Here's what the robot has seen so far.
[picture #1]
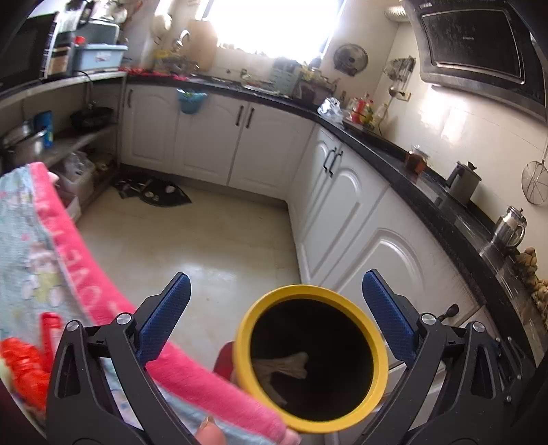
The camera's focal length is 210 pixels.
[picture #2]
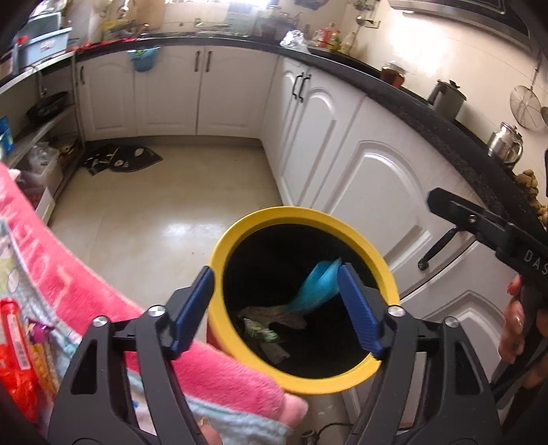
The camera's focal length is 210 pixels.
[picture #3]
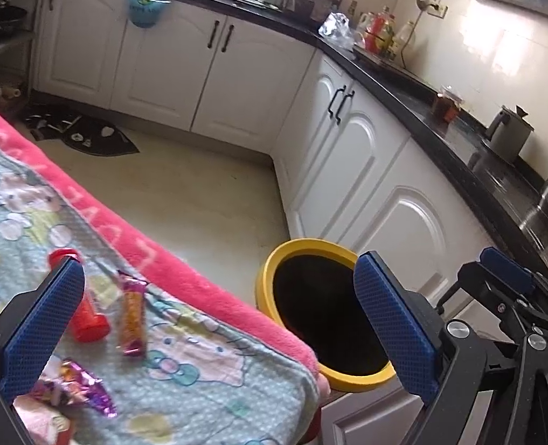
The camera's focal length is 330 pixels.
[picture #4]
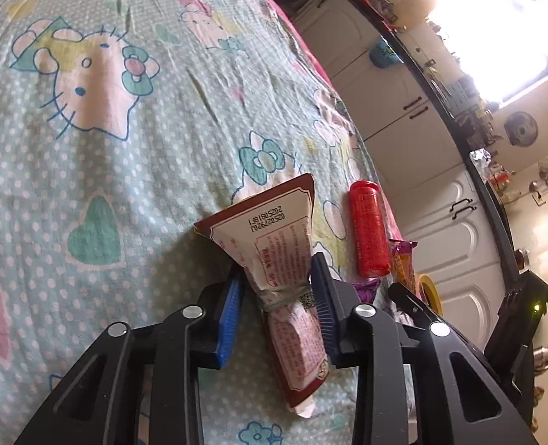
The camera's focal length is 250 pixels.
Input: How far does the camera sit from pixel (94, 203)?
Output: 90 mm
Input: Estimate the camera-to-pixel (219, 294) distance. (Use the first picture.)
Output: 857 mm
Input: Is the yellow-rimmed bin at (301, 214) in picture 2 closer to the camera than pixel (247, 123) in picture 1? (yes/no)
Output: yes
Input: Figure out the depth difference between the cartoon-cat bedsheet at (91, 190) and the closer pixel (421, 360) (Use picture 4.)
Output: 26 mm
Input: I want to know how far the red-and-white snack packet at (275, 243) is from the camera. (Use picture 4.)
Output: 109 mm
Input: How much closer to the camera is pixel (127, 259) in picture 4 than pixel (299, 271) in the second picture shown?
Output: 311 mm
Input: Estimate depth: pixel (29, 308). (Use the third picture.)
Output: 70 mm
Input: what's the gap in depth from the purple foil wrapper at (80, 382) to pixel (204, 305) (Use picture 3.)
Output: 130 mm
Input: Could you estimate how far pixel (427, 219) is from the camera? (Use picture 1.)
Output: 331 mm
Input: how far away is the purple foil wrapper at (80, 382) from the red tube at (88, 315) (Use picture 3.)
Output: 62 mm
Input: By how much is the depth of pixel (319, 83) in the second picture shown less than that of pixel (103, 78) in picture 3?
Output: 647 mm
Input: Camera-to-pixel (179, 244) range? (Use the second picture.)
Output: 806 mm
